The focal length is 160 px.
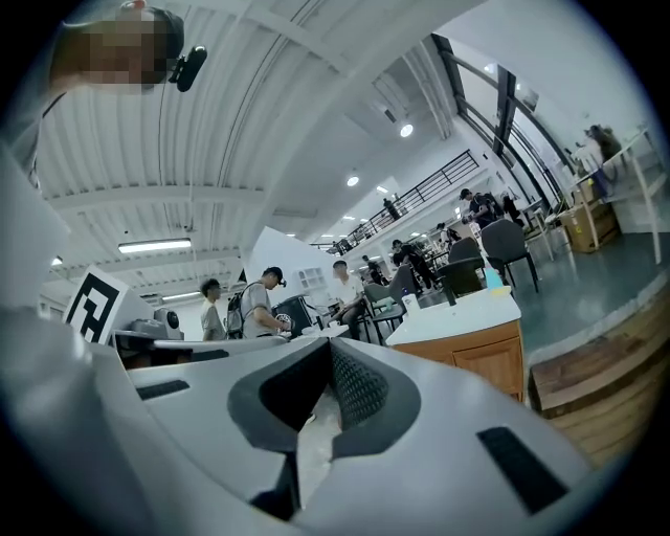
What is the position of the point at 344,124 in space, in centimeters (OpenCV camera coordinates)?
(39.5, -445.0, 396.4)

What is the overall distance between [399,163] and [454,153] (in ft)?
7.21

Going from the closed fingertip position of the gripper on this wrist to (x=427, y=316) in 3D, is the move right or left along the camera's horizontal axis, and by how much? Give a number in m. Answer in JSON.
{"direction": "right", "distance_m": 0.564}

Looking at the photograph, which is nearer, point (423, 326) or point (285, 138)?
point (423, 326)

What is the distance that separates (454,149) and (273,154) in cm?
649.2

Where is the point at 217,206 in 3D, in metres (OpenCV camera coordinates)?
(-1.743, -0.898, 2.005)

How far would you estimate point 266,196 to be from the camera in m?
2.05

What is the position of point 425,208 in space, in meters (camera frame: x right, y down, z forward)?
(3.533, -2.168, 5.301)

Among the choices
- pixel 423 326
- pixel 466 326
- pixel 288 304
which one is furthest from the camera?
pixel 288 304

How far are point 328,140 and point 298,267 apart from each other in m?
4.27

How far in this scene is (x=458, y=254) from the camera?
1641 mm

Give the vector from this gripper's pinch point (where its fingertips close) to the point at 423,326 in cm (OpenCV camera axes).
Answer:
(48.3, 26.2, 62.5)

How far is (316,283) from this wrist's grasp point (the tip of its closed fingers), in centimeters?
469.5

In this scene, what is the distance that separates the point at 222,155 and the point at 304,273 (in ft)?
11.73

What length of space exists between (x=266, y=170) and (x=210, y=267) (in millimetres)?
3320

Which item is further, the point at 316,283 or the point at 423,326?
the point at 316,283

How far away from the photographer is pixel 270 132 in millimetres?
1335

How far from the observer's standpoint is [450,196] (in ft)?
15.07

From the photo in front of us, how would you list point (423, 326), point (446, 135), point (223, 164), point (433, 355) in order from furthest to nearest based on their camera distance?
point (446, 135)
point (223, 164)
point (423, 326)
point (433, 355)

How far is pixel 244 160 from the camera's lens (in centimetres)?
153.9

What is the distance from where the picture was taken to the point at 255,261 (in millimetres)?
3408

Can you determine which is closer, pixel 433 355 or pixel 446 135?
pixel 433 355

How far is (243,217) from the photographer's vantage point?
2.52 metres

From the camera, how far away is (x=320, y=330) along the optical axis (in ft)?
5.32

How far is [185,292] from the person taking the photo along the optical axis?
12.699ft

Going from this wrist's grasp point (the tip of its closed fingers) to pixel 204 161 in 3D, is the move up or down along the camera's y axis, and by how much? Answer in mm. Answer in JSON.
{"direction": "up", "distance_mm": 1210}

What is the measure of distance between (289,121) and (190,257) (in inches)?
124.66
